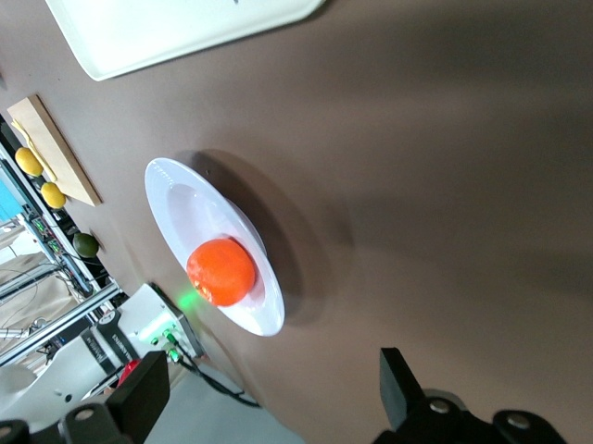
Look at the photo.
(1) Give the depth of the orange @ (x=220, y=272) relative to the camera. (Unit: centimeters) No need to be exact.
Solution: 36 centimeters
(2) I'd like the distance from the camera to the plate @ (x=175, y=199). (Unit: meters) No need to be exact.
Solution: 0.40 meters
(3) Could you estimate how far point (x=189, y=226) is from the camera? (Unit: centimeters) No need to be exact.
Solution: 44 centimeters
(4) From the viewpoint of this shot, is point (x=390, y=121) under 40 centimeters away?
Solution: Yes
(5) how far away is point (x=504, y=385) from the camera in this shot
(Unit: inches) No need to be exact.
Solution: 9 inches
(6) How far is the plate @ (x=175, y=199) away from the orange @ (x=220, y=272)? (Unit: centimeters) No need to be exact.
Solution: 11 centimeters
